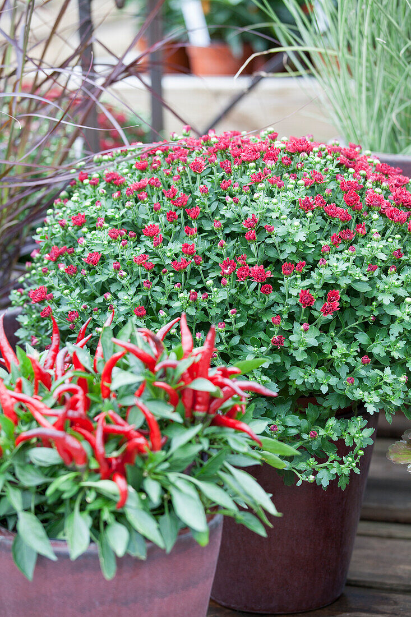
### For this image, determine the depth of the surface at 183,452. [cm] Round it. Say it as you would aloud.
eighty-four centimetres

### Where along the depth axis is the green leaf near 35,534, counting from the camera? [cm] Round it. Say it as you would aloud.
eighty-one centimetres

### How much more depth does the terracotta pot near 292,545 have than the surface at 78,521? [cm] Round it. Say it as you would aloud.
thirty-one centimetres

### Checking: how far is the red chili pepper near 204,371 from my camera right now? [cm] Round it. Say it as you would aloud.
eighty-eight centimetres

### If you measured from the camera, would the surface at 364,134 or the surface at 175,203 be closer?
the surface at 175,203

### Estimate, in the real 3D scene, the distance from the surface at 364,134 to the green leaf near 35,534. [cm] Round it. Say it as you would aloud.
ninety-four centimetres

